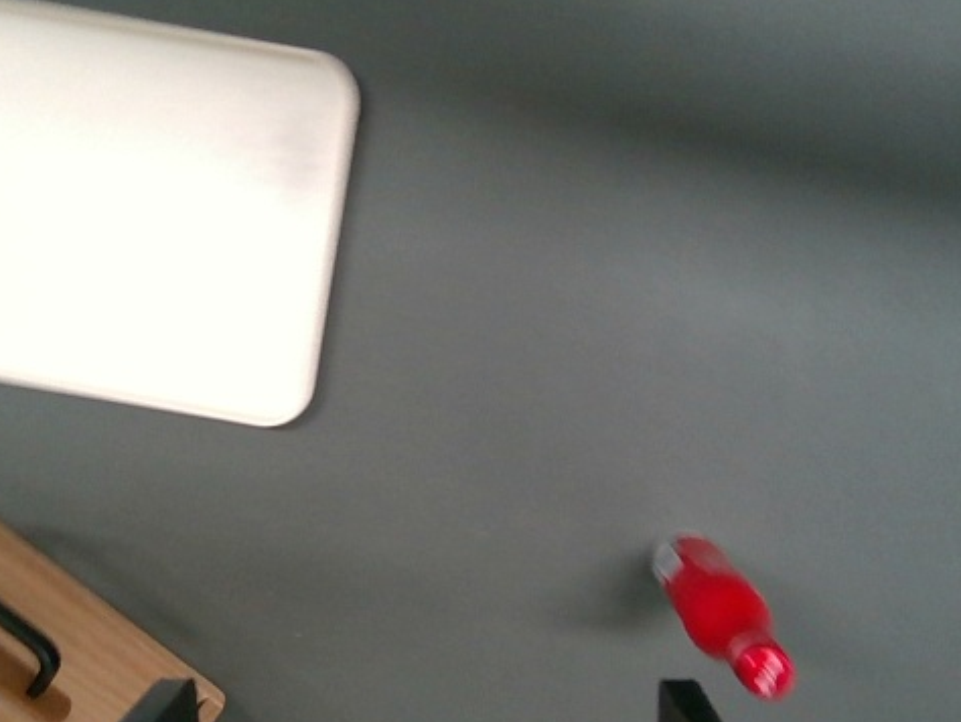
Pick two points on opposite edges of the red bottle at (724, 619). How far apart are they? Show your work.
Real size ~ 5.0 cm
Endpoints: (690, 640), (762, 597)
Size in the image = sqrt((762 - 690)**2 + (640 - 597)**2) = 84 px
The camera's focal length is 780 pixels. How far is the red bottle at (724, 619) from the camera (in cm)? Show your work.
Depth = focal length * real size / size in the image = 780 * 5.0 / 84 = 46.4 cm
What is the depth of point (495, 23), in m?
0.544
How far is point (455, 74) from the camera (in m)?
0.549
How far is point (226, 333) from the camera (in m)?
0.578
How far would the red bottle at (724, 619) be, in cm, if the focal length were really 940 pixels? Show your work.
Depth = focal length * real size / size in the image = 940 * 5.0 / 84 = 56.0 cm
